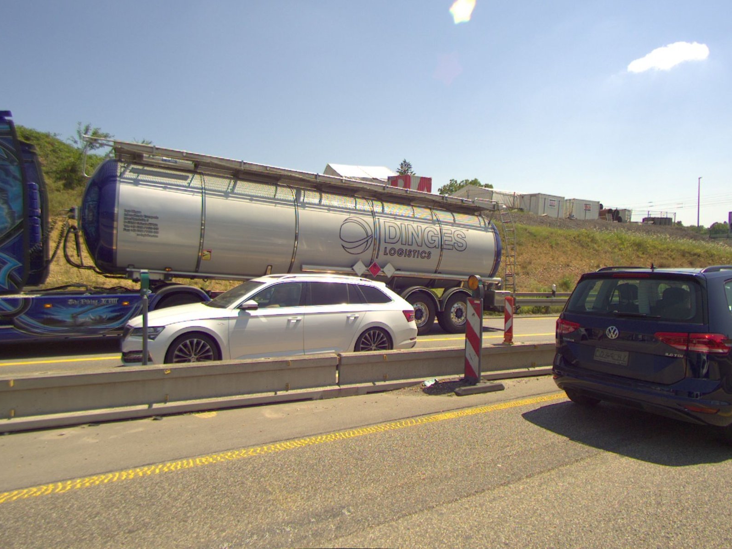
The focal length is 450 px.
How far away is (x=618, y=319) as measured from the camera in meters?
3.84

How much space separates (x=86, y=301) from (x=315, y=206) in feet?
16.3

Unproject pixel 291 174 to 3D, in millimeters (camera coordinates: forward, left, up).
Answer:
(10413, 1747, 2240)

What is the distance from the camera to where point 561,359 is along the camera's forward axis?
413 cm

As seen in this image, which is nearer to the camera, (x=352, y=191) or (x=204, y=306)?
(x=204, y=306)

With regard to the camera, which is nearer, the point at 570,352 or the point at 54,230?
the point at 570,352

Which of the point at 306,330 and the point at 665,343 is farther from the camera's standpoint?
the point at 306,330

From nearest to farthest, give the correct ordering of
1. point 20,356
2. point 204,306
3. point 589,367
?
point 589,367 → point 204,306 → point 20,356

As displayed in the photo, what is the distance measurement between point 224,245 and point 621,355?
7.65 m

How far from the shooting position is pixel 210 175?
9.38 meters

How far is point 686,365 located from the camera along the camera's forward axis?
3716mm

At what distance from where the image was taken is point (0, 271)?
7.31 meters

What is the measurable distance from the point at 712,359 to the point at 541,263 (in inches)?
1012

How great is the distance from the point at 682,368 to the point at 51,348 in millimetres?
9288

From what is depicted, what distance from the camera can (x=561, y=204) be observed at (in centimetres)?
5467

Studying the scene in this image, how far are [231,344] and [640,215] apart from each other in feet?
241

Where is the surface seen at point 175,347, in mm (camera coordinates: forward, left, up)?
(6181, 2664, -986)

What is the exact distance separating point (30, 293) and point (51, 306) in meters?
0.38

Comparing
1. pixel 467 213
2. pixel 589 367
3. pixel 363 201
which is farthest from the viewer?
pixel 467 213

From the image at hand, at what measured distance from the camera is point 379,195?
1186 centimetres

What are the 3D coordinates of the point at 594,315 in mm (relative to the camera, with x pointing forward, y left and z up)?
(4094, -2026, -352)

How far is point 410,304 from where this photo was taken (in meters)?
7.89

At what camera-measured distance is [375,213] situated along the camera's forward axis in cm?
1105
